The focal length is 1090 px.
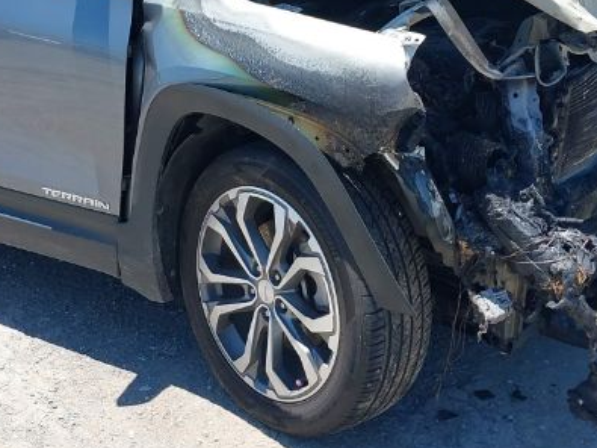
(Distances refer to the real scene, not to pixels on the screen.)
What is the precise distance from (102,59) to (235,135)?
0.53 meters

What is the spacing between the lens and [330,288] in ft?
11.0

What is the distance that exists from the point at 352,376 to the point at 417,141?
0.74 m

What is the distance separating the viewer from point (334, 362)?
3.38 metres

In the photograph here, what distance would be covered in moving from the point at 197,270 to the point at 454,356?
0.94m

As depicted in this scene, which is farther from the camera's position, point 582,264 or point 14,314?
point 14,314

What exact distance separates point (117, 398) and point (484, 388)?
4.24 feet

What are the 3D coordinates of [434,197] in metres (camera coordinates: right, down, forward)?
(0.38, -0.08, 3.11)

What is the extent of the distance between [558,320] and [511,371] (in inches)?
26.5

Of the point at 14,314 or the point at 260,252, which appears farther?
the point at 14,314

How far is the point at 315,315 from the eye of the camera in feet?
11.2

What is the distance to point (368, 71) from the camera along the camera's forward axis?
3.03 m

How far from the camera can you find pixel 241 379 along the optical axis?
3.66 meters

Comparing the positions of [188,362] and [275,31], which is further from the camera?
[188,362]

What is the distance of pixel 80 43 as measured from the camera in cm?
364

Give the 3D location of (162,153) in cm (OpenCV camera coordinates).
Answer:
(-45, -23, 357)

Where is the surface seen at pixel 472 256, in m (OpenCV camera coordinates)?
(0.50, 0.09, 3.19)

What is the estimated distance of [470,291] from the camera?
3.26 meters

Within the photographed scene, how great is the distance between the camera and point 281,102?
127 inches

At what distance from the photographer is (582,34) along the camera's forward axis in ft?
11.3

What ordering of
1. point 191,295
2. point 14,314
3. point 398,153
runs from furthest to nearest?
1. point 14,314
2. point 191,295
3. point 398,153

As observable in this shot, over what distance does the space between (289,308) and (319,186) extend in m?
0.47

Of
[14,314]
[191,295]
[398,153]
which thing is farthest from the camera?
[14,314]
